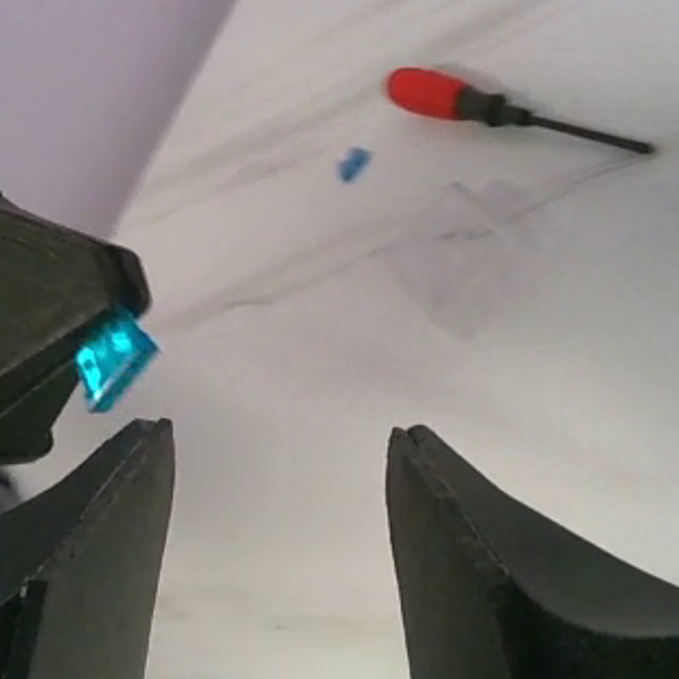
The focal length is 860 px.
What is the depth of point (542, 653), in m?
0.062
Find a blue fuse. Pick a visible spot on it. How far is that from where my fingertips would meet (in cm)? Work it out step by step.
Where the fingertips would meet: pixel (262, 443), depth ≈ 14.9 cm
Blue fuse: pixel (117, 353), depth ≈ 15.8 cm
Ahead = object depth - fingertip depth = 15.8 - 14.9 = 0.9 cm
Right of the fingertips ≈ -2.7 cm
Down from the fingertips ≈ -1.5 cm
Distance = sqrt(ahead^2 + right^2 + down^2) = sqrt(0.9^2 + (-2.7)^2 + (-1.5)^2) = 3.2 cm
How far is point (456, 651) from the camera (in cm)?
9.1
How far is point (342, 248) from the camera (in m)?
0.464
